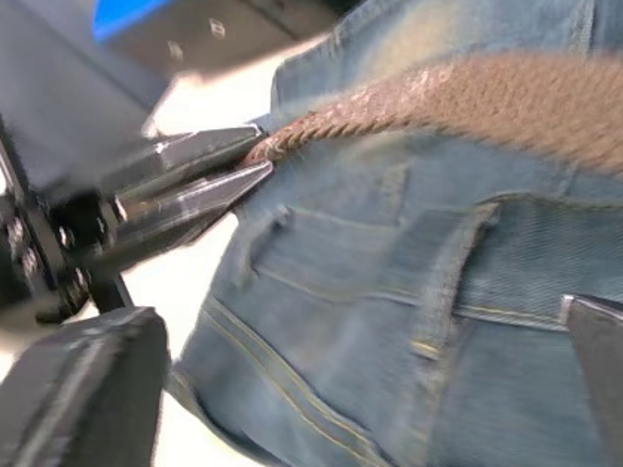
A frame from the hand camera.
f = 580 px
Q1. Compared with the point at (412, 176), is the point at (382, 3) closer to the camera? Write 1 for yes and 0 for no.
A1. 0

Q2. Please report the distance between the lens and the point at (238, 271). Answer in cm. No need to be exact.
A2. ~36 centimetres.

Q3. Roughly how much farther back than the point at (458, 403) is the point at (321, 185) in cm? No need to be exact.
A3. ~16 centimetres.

Q4. Give the depth of the point at (185, 403) relative to the camera. Answer in cm. No need to be exact.
A4. ~33 centimetres.

Q5. Quick one: depth of the point at (146, 440) in cm? No need to be exact.
A5. ~8 centimetres.

